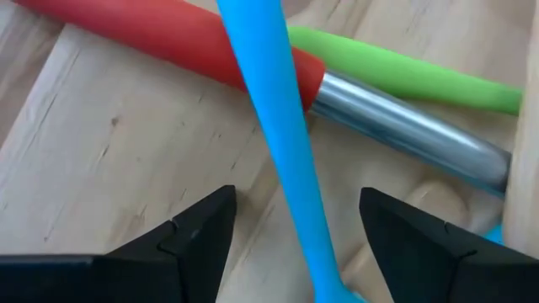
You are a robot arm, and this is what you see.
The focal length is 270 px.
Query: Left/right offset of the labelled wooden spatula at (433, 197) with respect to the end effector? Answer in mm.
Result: 59 mm right
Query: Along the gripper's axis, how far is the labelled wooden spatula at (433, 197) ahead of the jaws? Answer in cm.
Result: 0.7 cm
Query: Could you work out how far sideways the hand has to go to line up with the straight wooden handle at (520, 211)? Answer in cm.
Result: 7.9 cm right
